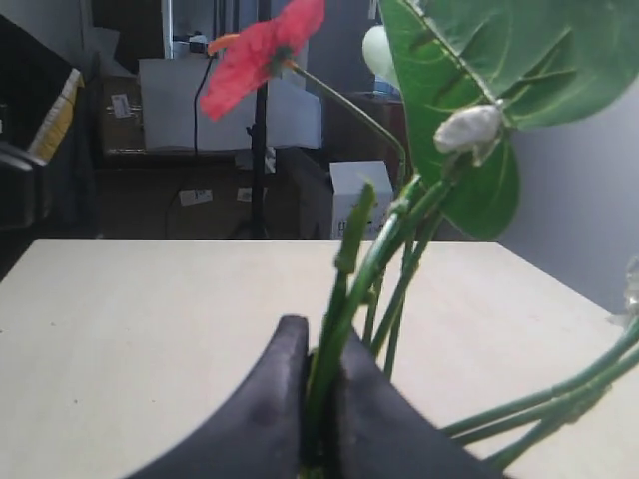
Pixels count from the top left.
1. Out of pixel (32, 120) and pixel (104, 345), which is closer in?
Pixel (104, 345).
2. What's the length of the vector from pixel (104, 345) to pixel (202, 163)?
Around 57.2 inches.
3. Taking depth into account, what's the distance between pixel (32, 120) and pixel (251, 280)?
Around 30.5 inches.
